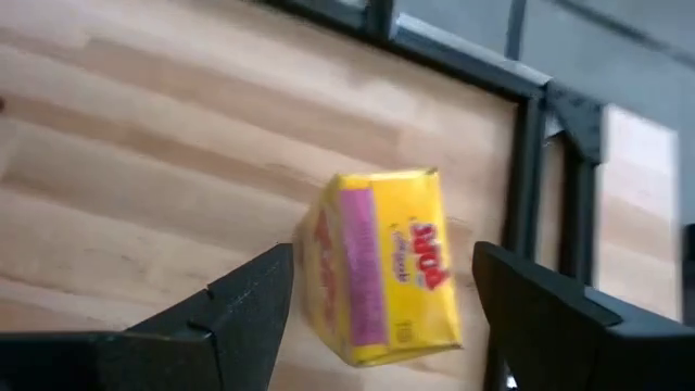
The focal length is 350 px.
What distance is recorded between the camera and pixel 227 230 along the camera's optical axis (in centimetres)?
23.2

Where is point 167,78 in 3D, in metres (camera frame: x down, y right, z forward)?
(-0.082, -0.130, 0.244)

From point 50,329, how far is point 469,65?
0.348 m

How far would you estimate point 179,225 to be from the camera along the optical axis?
0.225 m

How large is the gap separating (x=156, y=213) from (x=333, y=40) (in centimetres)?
18.7

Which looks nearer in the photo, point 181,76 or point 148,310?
point 148,310

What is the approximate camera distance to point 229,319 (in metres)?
0.063

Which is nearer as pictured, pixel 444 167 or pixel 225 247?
pixel 225 247

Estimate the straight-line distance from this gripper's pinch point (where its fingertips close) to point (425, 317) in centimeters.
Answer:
3.5

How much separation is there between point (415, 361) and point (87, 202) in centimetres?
23.7

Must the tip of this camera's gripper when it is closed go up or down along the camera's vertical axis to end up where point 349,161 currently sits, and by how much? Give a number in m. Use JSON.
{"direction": "up", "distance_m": 0.045}

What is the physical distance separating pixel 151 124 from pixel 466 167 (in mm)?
239

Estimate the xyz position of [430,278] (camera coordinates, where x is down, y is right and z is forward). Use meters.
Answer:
(0.031, 0.029, 0.130)

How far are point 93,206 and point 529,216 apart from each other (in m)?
0.316

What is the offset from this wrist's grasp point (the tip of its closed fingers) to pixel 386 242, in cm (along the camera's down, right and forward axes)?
(-0.1, 0.2, 2.1)

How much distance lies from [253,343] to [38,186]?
21.9 cm

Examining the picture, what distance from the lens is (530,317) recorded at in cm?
7.7

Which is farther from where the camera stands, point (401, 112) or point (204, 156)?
point (401, 112)

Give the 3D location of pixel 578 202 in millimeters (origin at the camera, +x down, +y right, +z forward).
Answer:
(6, 194, 300)

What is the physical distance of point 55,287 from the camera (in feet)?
0.659

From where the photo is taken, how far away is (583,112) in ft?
1.028

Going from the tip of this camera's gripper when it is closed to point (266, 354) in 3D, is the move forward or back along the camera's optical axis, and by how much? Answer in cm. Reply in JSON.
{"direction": "back", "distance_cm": 2.7}

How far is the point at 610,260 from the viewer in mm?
309

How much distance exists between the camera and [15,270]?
19.8cm

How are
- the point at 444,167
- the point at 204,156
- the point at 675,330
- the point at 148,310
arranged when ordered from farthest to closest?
the point at 444,167
the point at 204,156
the point at 148,310
the point at 675,330

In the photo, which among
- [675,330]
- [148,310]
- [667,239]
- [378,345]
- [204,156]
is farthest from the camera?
[667,239]

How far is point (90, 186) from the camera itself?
0.712 ft
